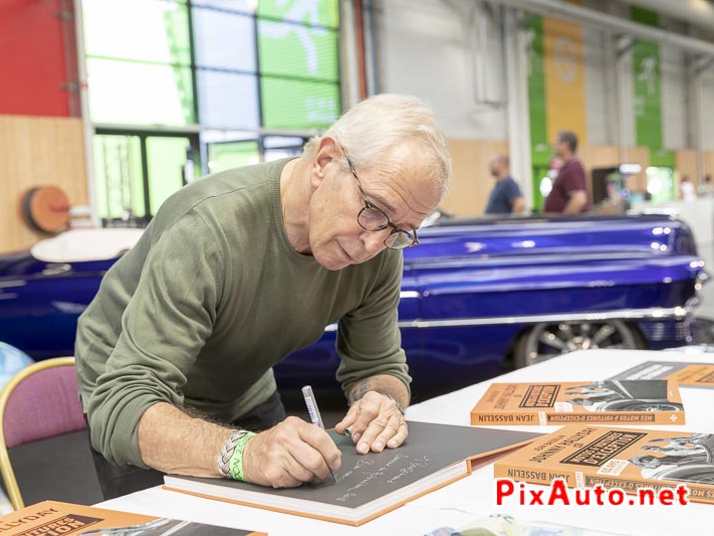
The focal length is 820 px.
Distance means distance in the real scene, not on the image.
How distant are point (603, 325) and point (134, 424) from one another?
125 inches

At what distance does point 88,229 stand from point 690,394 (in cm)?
311

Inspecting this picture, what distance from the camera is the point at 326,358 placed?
396 cm

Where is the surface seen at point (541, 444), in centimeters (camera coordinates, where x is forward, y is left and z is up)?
(120, -27, -26)

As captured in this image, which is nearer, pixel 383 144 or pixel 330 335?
pixel 383 144

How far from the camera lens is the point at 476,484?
1.13 meters

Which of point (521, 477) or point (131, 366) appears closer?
point (521, 477)

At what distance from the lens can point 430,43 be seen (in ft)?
47.0

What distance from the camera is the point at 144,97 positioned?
10.3 meters

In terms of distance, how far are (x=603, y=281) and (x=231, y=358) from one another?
2736 mm

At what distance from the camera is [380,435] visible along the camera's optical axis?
1.30 m

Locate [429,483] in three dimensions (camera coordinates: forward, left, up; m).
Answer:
(1.11, -0.10, -0.29)

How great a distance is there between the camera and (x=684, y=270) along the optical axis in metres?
4.02

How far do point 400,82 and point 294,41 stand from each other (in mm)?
2186

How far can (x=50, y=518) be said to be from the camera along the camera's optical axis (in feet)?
3.36

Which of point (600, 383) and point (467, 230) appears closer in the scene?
point (600, 383)

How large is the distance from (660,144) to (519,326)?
1878 centimetres

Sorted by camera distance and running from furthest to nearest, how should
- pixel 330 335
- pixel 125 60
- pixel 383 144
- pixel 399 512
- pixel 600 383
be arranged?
1. pixel 125 60
2. pixel 330 335
3. pixel 600 383
4. pixel 383 144
5. pixel 399 512

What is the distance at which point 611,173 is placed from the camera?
45.9ft

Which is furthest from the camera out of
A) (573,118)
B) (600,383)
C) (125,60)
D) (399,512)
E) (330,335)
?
(573,118)

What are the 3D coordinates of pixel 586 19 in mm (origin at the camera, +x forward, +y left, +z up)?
(16867, -4695, 5065)

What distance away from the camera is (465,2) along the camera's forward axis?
15.1 m

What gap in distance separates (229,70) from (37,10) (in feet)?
9.67
